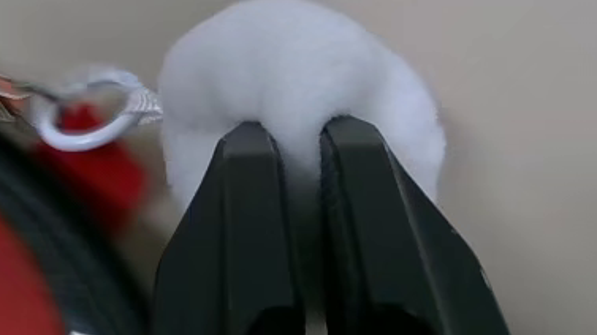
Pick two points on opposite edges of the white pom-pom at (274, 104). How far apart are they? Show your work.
True span ≈ 4.9 cm
Edge pixels: (161, 111), (432, 95)
Apparent span = √((432 − 161)² + (111 − 95)²) = 271 px
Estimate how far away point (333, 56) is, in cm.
9.3
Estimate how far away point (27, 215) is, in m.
0.130
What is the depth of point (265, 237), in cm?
6.6
